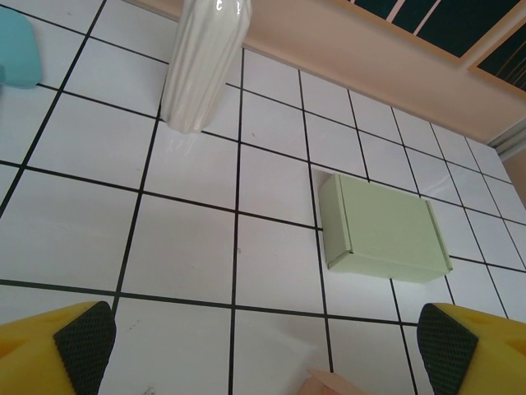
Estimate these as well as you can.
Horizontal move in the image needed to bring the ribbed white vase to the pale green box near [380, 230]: right.
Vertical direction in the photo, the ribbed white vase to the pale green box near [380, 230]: down.
